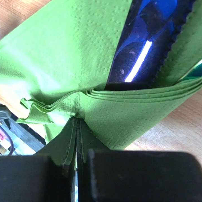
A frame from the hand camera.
Query: Please report the distance between the fingertips and the napkin at pixel (76, 55).
Result: About 70 mm
Query: left/right distance from the fingertips to the glossy blue-purple serrated utensil at pixel (146, 42)
Result: Right: 27 mm
Query: Please report the distance between the lens and the glossy blue-purple serrated utensil at pixel (146, 42).
Result: About 67 mm
